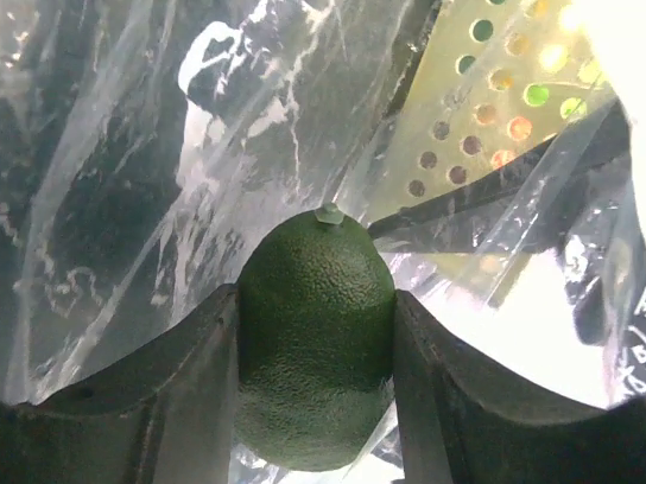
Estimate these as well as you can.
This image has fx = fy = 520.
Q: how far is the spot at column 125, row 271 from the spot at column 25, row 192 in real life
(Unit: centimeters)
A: I'd say 4.4 cm.
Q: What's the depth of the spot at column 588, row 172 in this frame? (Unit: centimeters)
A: It's roughly 14.4 cm from the lens.
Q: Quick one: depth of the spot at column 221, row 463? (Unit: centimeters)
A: That's 10.9 cm.
